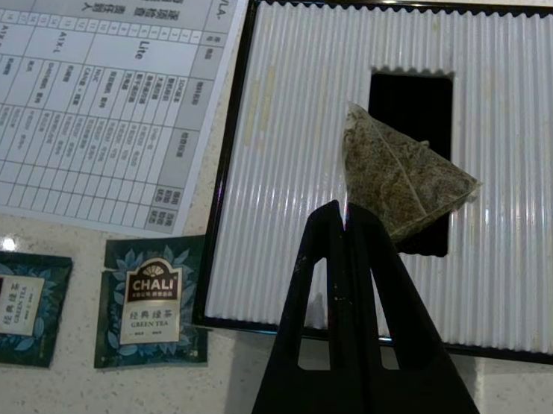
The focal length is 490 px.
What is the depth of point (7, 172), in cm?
36.1
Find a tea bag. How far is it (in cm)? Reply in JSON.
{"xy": [401, 174], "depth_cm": 16.6}
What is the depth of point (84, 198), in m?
0.350
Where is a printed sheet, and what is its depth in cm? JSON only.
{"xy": [40, 98], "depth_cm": 37.9}
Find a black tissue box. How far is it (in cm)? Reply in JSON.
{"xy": [516, 193], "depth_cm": 16.9}
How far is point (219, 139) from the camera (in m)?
0.355
